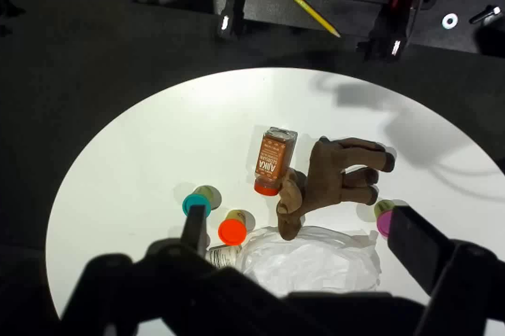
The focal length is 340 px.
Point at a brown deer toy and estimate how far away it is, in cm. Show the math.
Location: (324, 175)
Opposite edges: (279, 200), (389, 152)
Span in the image = √((389 - 279)² + (200 - 152)²) = 120 px
True span ≈ 19.2 cm
Depth = focal length · true span / span in the image = 340 · 19.2 / 120 = 54.4 cm
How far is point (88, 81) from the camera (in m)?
1.446
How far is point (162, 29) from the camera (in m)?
1.321
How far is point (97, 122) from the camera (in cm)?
150.9
